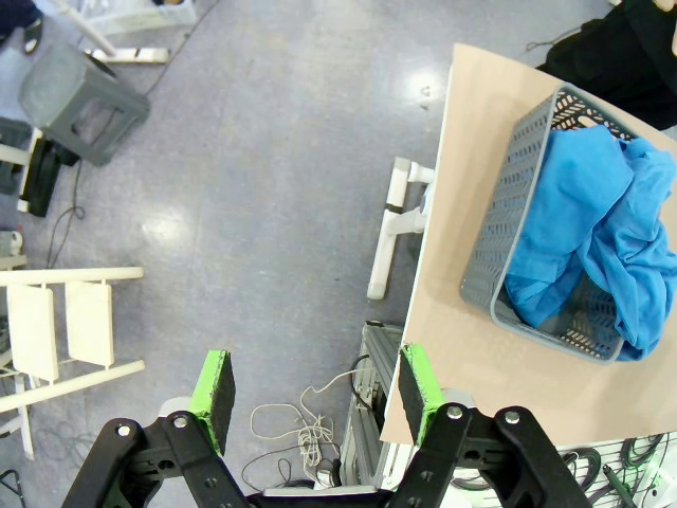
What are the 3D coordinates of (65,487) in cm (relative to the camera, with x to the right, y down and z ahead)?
(-142.3, 120.2, 134.6)

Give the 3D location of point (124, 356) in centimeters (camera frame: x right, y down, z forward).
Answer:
(-85.5, 39.8, 133.1)

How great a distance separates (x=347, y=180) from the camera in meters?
1.345

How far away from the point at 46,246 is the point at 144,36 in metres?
0.979

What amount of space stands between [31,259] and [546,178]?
182.6 cm

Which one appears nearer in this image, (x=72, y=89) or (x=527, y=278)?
(x=527, y=278)

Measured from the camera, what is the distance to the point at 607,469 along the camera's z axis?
0.665m

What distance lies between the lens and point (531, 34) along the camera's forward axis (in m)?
1.368

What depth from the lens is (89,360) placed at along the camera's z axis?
114.7 centimetres

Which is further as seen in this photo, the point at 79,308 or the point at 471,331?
the point at 79,308

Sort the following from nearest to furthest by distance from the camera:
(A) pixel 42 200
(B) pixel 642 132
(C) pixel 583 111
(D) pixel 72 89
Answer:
(C) pixel 583 111 → (B) pixel 642 132 → (D) pixel 72 89 → (A) pixel 42 200

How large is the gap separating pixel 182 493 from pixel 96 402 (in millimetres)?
546

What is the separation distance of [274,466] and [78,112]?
1475 millimetres

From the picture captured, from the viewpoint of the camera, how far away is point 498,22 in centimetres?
135.1

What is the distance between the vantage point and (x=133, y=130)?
4.256ft

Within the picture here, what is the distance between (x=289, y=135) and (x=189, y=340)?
836 millimetres

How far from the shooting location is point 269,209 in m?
1.335

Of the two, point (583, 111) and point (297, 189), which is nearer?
point (583, 111)

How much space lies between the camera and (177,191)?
1316 mm

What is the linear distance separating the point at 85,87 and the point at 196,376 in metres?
1.090

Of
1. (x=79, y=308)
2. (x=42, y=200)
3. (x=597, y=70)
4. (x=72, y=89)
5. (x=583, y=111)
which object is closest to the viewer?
(x=583, y=111)

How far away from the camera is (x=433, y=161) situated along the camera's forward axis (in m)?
1.361

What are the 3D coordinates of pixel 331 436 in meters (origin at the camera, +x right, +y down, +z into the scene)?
(-0.027, 0.693, 1.365)
